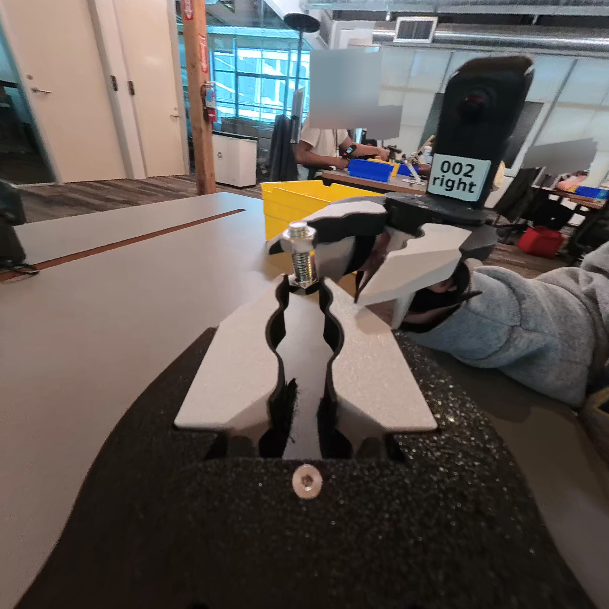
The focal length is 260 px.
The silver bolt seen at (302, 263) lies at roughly 12.9 cm from the camera.
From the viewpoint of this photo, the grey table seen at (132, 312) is 26.6 cm away.
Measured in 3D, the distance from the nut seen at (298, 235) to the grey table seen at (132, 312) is 23.3 cm.
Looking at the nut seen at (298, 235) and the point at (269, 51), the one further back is the point at (269, 51).
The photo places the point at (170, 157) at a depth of 436.7 cm.
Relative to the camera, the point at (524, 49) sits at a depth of 432.9 cm.
